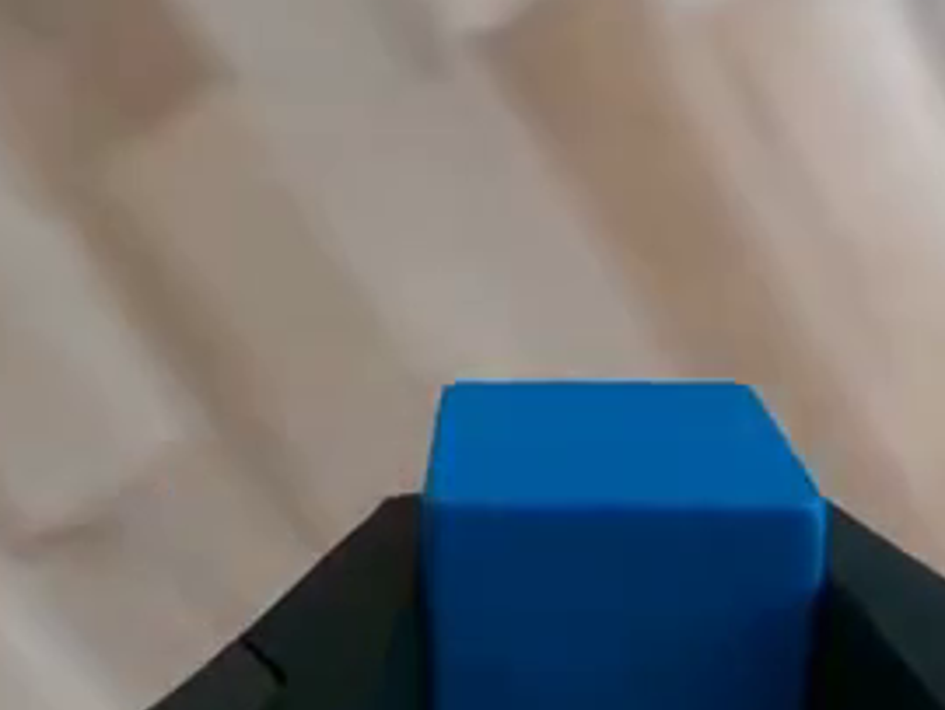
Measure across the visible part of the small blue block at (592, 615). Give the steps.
Actual size ≈ 2.8 cm
Edge pixels: (428, 615), (810, 615)
Apparent size = 810 - 428 = 382 px
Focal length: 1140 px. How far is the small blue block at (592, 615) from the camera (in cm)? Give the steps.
Distance from the camera = focal length * actual size / apparent size = 1140 * 2.8 / 382 = 8.4 cm
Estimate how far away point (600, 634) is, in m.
0.083
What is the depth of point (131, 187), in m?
0.211
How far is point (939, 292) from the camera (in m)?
0.272
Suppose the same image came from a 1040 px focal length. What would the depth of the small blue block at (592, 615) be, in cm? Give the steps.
Distance from the camera = focal length * actual size / apparent size = 1040 * 2.8 / 382 = 7.6 cm
